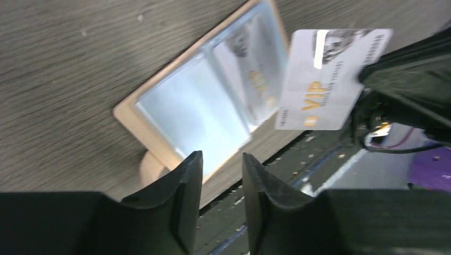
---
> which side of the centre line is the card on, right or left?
right
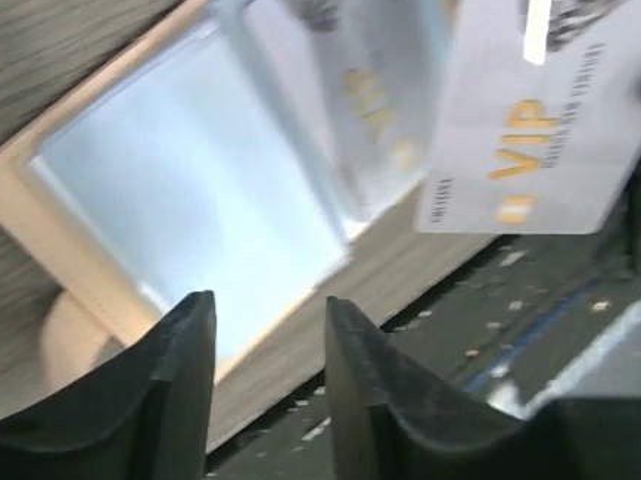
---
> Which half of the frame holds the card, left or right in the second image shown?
right
